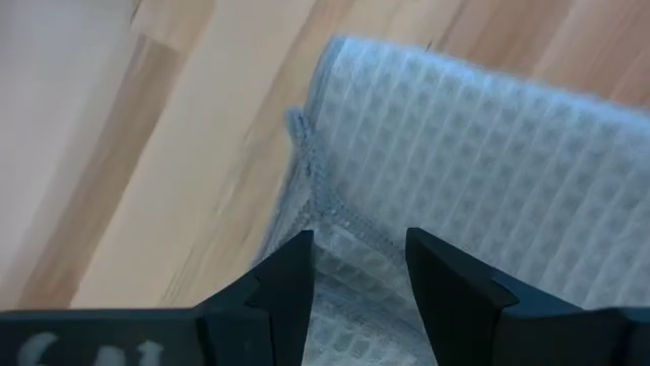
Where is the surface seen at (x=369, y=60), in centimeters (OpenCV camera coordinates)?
(1.5, -4.5, 11.7)

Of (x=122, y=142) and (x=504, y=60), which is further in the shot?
(x=122, y=142)

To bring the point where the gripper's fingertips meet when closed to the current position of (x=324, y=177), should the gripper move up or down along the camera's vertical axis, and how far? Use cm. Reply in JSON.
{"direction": "up", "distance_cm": 2.2}

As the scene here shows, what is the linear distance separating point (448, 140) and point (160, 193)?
0.411ft

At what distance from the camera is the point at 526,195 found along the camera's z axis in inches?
4.22

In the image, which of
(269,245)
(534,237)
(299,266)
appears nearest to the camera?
(299,266)

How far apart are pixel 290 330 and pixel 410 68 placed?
3.60 inches

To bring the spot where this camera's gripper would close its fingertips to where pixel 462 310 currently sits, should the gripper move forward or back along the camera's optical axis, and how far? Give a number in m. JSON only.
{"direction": "back", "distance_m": 0.040}

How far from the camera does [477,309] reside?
2.52 inches

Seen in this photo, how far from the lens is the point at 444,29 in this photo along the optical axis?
12.1 cm

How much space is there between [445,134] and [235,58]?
3.71 inches

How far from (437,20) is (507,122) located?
47 millimetres

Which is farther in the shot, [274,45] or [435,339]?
[274,45]

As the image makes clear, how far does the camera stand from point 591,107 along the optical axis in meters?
0.10

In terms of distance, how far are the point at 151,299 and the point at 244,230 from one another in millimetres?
58

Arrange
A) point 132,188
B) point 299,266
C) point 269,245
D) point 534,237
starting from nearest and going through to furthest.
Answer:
point 299,266 < point 534,237 < point 269,245 < point 132,188

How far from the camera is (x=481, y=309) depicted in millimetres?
62

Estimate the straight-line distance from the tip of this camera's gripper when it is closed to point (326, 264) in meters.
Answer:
0.02

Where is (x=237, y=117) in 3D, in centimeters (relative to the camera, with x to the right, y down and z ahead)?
(-3.9, -3.0, 14.2)

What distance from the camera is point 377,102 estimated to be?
0.12 m

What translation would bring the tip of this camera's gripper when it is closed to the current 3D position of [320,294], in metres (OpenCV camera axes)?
(-0.013, 0.020, 0.010)

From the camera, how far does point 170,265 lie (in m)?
0.15

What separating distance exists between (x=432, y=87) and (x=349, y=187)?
0.147 ft

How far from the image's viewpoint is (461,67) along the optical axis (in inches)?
4.37

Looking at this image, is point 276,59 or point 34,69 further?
point 34,69

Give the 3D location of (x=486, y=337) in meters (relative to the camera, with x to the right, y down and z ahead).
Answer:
(0.030, 0.028, 0.061)

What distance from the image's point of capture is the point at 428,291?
8.7 cm
